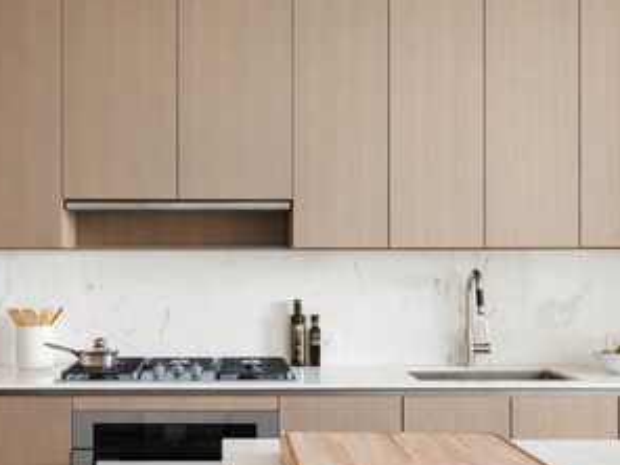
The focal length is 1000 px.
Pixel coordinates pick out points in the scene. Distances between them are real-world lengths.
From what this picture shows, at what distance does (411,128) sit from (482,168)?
12.0 inches

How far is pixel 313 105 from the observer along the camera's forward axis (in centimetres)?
376

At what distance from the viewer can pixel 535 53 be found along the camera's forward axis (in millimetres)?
3834

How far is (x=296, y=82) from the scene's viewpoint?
12.3ft

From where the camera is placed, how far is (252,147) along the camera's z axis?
147 inches

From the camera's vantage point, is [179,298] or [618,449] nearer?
[618,449]

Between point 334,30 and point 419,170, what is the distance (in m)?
0.61

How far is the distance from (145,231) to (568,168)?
1.65 m

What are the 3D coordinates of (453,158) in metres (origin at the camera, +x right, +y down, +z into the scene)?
(0.53, -0.27, 3.80)

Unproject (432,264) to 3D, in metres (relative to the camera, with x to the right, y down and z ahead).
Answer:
(0.50, 0.13, 4.15)

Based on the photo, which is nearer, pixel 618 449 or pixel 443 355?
pixel 618 449

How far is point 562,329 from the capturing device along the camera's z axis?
419 centimetres

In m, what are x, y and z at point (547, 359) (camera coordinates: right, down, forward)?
(0.97, 0.52, 4.18)

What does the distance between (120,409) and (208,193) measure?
2.85 feet

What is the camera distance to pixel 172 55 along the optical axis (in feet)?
12.2

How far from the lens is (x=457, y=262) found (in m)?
4.16

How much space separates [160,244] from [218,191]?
0.41 m

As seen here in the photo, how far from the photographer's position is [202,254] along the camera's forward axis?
4.07 metres

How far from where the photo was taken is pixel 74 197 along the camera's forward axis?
3.68 metres

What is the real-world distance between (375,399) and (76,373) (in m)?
1.06
